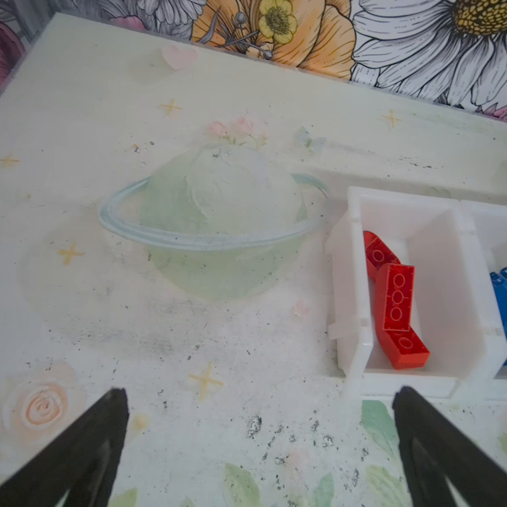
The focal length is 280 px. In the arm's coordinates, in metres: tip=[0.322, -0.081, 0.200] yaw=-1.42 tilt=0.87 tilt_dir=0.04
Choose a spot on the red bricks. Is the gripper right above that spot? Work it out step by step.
Red bricks: pixel (398, 307)
Spot straight below the gripper: (238, 384)
Offset right in the image ≈ 0.163 m
Offset up in the image ≈ 0.067 m
Image right, in the arm's axes = (cos(yaw), sin(yaw)) = (cos(-1.42), sin(-1.42)) = (0.150, -0.989)
Image up, in the arm's axes = (-sin(yaw), cos(yaw)) = (0.989, 0.150)
Move = offset right × image right + offset up × image up = 0.163 × (0.150, -0.989) + 0.067 × (0.989, 0.150) = (0.091, -0.151) m
New position = tip + move = (0.322, -0.081) + (0.091, -0.151) = (0.413, -0.232) m
Distance to move = √(0.091² + (-0.151)²) = 0.176 m
Lined up (within 0.02 m)? 0.176 ≥ 0.02, so no
